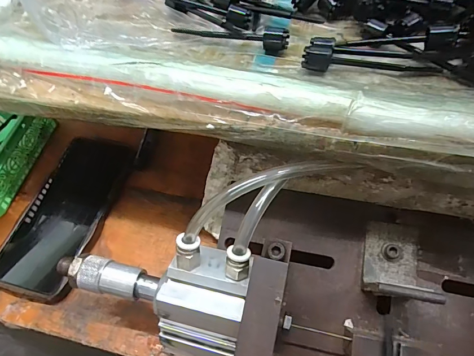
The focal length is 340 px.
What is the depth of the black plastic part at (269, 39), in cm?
24.3
